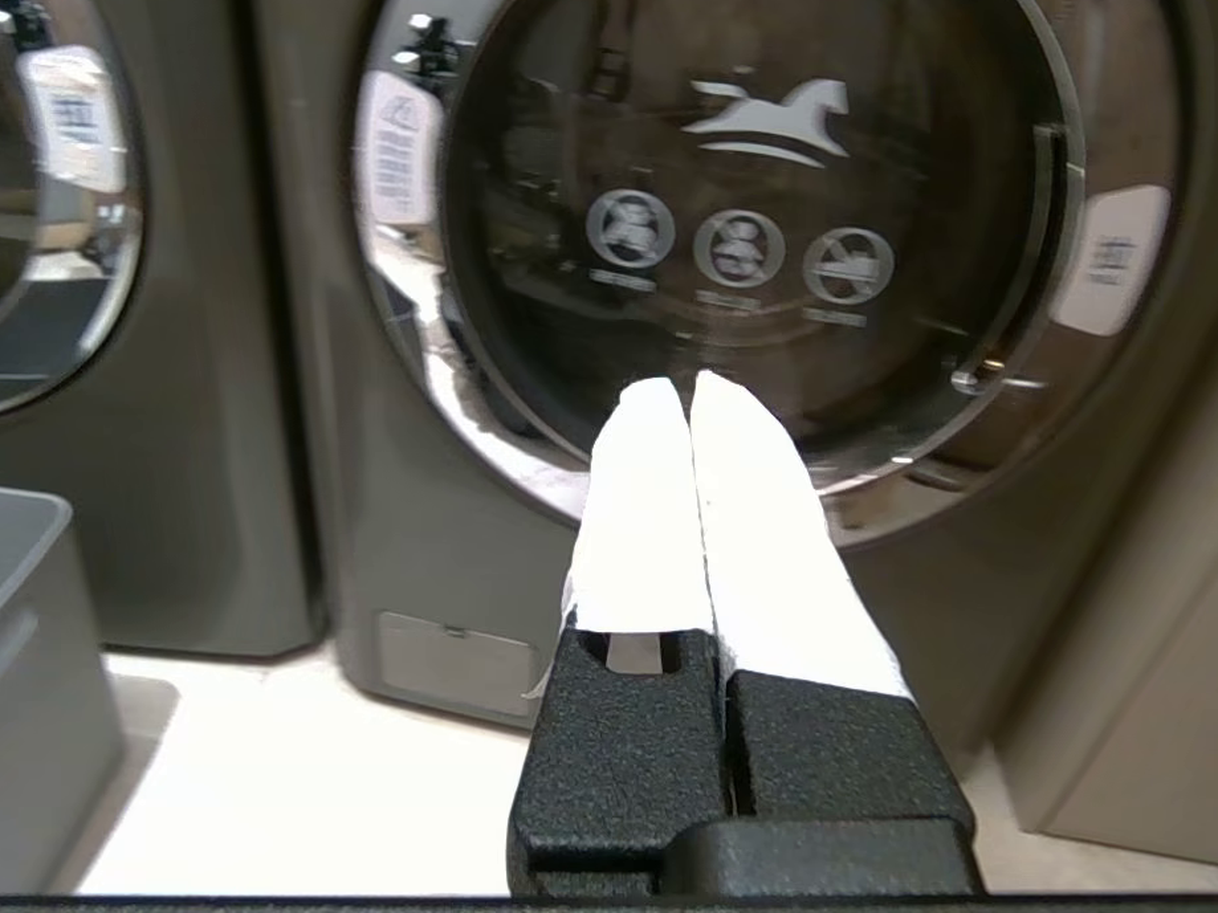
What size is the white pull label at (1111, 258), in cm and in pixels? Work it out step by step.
Physical span ≈ 9.5 cm
Endpoints: (1087, 331), (1135, 187)
Span in pixels = sqrt((1135 - 1087)^2 + (331 - 187)^2) = 152 px
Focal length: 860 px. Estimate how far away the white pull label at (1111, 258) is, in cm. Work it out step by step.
Distance from the camera = focal length * physical span / span in pixels = 860 * 9.5 / 152 = 53.8 cm
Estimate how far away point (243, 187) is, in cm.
65.8
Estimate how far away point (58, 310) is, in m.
0.690
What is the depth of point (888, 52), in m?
0.519
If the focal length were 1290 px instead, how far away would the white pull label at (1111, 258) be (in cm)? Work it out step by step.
Distance from the camera = focal length * physical span / span in pixels = 1290 * 9.5 / 152 = 80.6 cm
